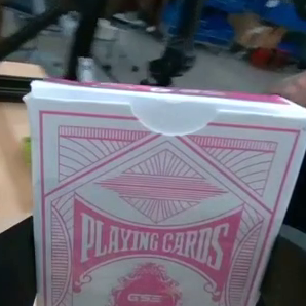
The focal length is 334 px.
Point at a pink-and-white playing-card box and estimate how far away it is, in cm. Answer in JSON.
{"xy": [163, 223], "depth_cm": 8.9}
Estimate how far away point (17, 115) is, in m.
0.614
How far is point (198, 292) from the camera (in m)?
0.098
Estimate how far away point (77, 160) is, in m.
0.082
